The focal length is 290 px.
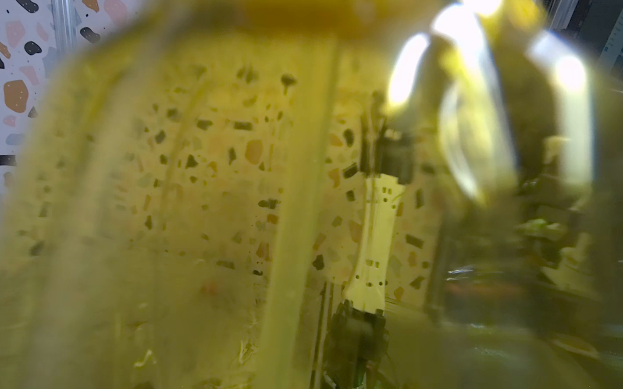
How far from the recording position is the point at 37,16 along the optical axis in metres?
0.639

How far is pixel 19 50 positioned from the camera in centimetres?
60.8

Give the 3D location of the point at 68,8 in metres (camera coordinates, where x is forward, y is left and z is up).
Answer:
(0.676, 0.564, 0.398)

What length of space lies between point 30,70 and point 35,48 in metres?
0.046

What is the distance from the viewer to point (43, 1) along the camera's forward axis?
0.649 m

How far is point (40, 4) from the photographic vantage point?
642mm

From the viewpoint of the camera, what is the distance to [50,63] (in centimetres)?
67.7

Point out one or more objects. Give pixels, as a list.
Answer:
- bottle (186, 229)

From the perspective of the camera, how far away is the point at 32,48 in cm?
63.4

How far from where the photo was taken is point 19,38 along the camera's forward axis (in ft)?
1.990

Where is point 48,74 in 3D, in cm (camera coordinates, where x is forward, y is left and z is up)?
(67.5, 62.6, 26.6)

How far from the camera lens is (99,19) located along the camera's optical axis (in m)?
0.690
